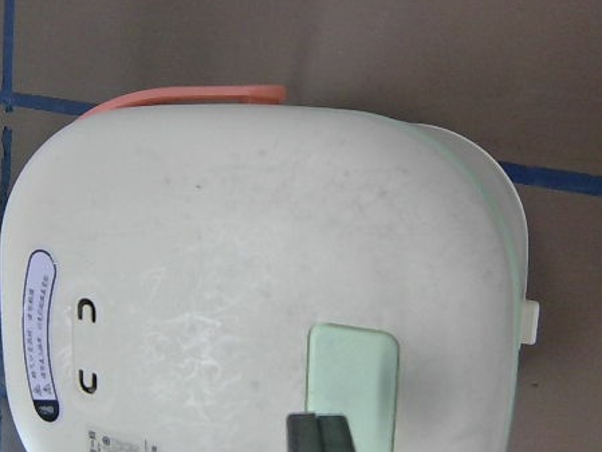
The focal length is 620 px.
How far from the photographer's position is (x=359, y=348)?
0.173 metres

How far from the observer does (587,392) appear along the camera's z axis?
325mm

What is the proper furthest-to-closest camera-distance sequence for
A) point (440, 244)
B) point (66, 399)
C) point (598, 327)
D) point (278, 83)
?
point (278, 83), point (598, 327), point (66, 399), point (440, 244)

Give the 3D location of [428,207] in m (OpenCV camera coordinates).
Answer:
(0.034, -0.005, 0.169)

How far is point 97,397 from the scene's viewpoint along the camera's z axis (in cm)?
20.8

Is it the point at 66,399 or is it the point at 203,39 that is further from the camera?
the point at 203,39

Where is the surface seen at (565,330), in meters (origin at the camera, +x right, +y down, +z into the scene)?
(0.135, 0.054, 0.326)

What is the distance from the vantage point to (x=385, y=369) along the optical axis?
17.2 centimetres

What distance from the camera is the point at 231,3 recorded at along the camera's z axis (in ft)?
1.237

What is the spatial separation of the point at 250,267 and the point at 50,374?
0.090 metres

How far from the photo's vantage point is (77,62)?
0.429 m

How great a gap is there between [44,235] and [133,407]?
65 millimetres

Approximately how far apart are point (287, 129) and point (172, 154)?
37mm

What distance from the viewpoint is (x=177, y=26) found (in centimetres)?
39.4

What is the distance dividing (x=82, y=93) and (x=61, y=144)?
9.44 inches

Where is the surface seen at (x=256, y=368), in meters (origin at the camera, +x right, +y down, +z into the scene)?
(-0.013, 0.042, 0.184)

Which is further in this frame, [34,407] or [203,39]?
[203,39]

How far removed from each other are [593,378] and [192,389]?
226 millimetres

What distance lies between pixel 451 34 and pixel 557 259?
0.421 ft

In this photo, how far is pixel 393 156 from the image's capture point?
0.569 feet

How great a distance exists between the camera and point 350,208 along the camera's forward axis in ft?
0.564

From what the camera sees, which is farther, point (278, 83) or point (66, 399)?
point (278, 83)

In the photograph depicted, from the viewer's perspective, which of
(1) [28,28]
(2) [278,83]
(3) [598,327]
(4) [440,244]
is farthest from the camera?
(1) [28,28]
